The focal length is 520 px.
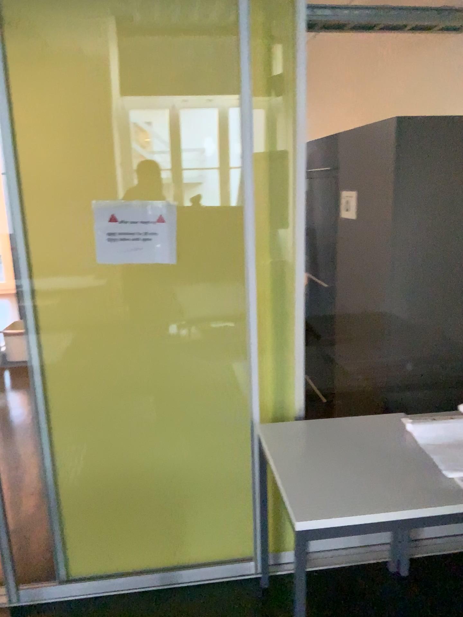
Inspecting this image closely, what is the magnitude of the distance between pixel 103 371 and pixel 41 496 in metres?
1.13

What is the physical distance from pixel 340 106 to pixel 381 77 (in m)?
0.74

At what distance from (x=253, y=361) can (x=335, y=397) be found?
3.62 ft

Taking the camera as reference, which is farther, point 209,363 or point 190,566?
point 190,566

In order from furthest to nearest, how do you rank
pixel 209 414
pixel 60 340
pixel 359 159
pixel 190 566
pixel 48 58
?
pixel 359 159 → pixel 190 566 → pixel 209 414 → pixel 60 340 → pixel 48 58

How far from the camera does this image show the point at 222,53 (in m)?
1.78

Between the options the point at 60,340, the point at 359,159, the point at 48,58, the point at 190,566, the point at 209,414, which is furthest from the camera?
the point at 359,159

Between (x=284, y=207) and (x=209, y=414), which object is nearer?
(x=284, y=207)

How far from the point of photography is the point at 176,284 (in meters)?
1.95

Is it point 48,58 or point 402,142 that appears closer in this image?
point 48,58

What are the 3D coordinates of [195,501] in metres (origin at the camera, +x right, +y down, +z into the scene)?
(-0.15, 0.84, 2.17)

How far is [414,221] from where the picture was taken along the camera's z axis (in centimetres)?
219

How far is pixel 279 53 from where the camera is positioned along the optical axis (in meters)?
1.82

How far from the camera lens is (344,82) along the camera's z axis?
4219 millimetres

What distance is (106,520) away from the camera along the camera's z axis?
84.1 inches

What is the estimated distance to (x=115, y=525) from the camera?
84.6 inches

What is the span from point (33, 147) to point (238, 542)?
1.80 metres

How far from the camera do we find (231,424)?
2117mm

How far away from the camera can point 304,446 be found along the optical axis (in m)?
1.82

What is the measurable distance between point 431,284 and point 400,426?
2.30 feet

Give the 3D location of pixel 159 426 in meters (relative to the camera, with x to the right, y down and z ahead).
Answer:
(-0.29, 0.50, 2.07)

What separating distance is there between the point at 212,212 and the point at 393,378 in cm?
116

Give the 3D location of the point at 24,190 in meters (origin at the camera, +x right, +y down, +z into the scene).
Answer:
(-0.72, -0.39, 1.81)
